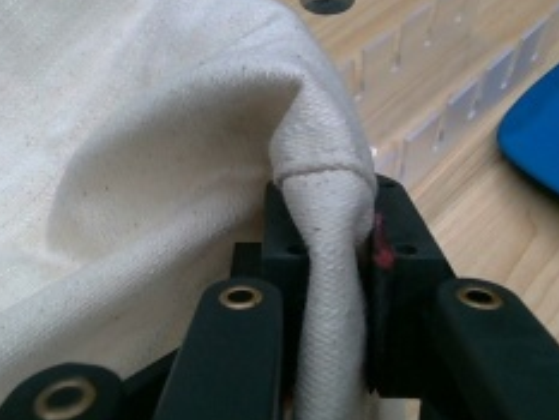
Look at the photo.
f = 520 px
### Find the distance between pixel (497, 296) and the camera. (in cm)
Depth: 7.4 cm.

### Which one is closer to the lens, pixel (315, 190) or pixel (250, 325), in this image?
Pixel (250, 325) is in front.

### Give me the range from the camera to pixel (385, 277). (in cm)
Maybe 8.1 cm.

### What's the camera depth reading for pixel (310, 349), in cm?
Somewhere near 8.2 cm.

### I'm trying to figure out if pixel (353, 198) or pixel (68, 382) is closer to the camera. Which?
The nearer one is pixel (68, 382).

